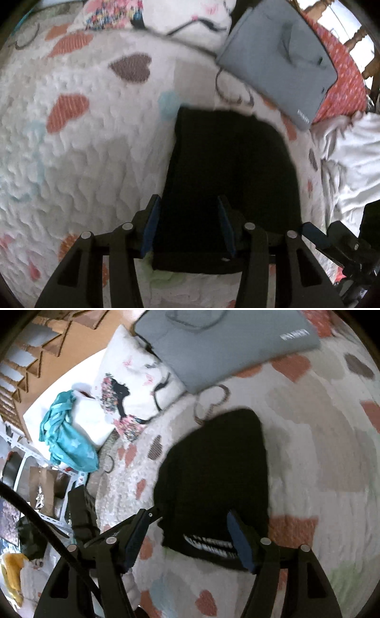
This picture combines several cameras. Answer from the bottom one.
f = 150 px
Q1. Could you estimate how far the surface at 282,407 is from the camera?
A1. 17.6 centimeters

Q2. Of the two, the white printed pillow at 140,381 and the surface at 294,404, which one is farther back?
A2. the white printed pillow at 140,381

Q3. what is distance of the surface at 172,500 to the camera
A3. 22.2 centimeters

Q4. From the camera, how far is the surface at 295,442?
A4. 15.2 centimeters

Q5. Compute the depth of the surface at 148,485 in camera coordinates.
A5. 37.8 centimeters

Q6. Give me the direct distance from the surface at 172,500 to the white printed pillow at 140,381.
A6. 35.4 centimeters

